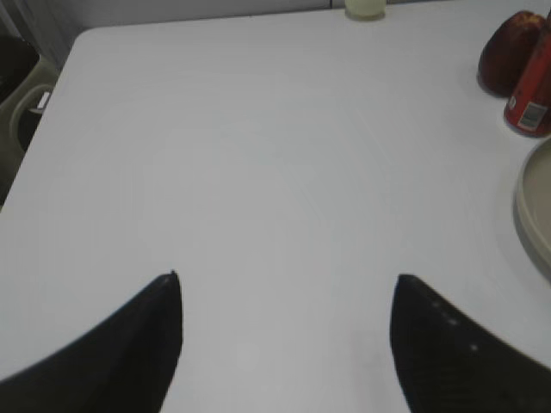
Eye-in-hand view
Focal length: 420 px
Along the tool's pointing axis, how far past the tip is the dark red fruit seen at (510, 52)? 37.1 cm
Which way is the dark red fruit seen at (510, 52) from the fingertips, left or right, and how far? 23.9 cm to the right
